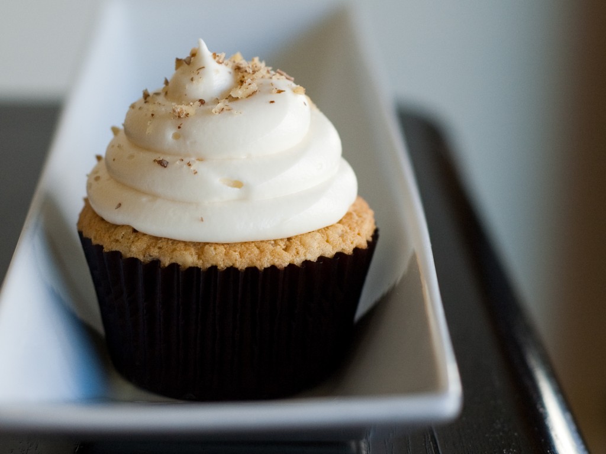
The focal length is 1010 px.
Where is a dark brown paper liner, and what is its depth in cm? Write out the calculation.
Position in the image: (228, 323)
Edges: (104, 323), (351, 323)
Apparent size = 351 - 104 = 247 px
Physical size: about 5.8 cm
Depth = focal length * physical size / apparent size = 1010 * 5.8 / 247 = 23.7 cm
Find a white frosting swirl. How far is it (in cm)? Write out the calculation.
Position in the image: (223, 158)
Edges: (96, 165), (339, 154)
Apparent size = sqrt((339 - 96)^2 + (165 - 154)^2) = 243 px
Physical size: about 5.6 cm
Depth = focal length * physical size / apparent size = 1010 * 5.6 / 243 = 23.3 cm
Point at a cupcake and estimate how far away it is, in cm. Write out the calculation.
Position in the image: (225, 236)
Edges: (218, 54), (232, 398)
Apparent size = sqrt((232 - 218)^2 + (398 - 54)^2) = 344 px
Physical size: about 8.0 cm
Depth = focal length * physical size / apparent size = 1010 * 8.0 / 344 = 23.5 cm
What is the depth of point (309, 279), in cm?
23.4
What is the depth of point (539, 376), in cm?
26.5
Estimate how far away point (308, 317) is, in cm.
24.0
